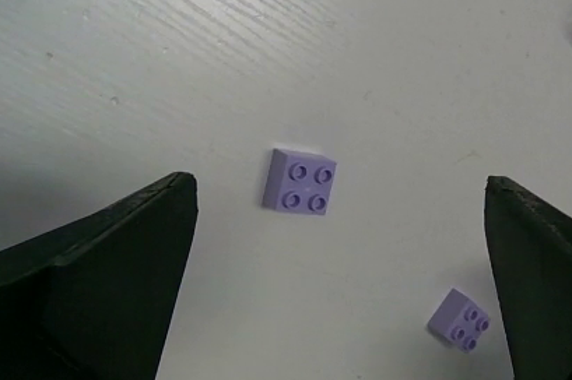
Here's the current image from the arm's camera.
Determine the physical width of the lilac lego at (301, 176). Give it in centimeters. 3.5 cm
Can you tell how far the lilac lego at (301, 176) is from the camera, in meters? 0.299 m
